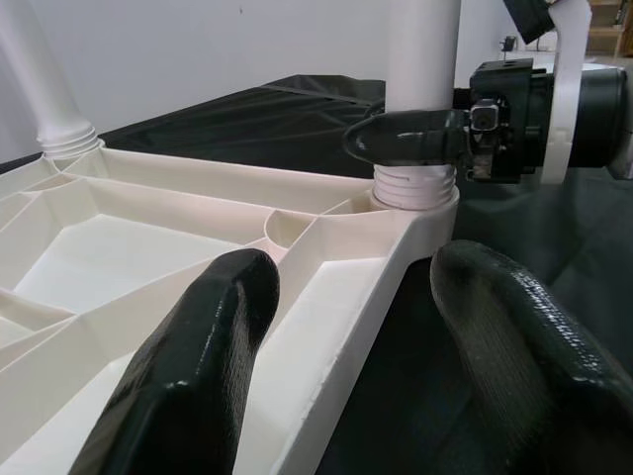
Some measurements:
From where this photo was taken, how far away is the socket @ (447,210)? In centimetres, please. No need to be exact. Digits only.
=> 23
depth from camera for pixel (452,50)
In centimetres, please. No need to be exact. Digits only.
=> 19
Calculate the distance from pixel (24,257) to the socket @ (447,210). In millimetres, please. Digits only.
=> 275
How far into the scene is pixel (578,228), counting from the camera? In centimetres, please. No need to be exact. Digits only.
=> 27
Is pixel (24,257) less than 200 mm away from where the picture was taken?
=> No
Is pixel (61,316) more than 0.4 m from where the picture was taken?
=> No
